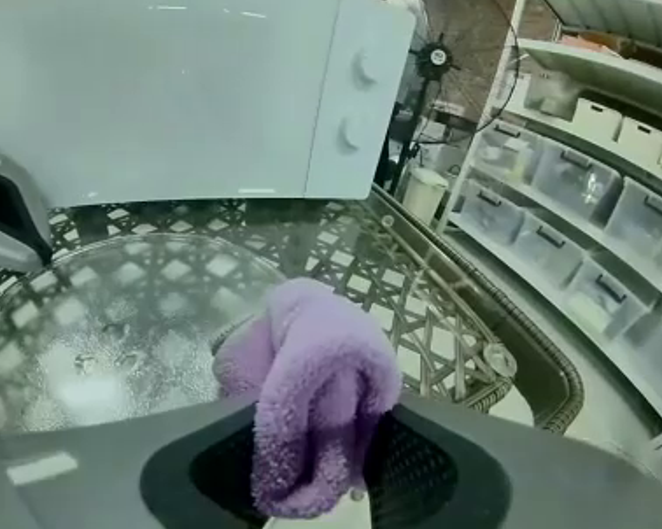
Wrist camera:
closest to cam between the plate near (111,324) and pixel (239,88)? It looks like the plate near (111,324) is nearer.
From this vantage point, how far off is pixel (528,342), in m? Looks like 0.207 metres.
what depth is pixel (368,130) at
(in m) About 0.295 metres from the camera.
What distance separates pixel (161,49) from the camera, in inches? 6.6 inches, roughly.
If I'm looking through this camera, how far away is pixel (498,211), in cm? I'd say 149.4 centimetres.
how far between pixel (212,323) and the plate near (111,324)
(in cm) 7.5 centimetres or so.
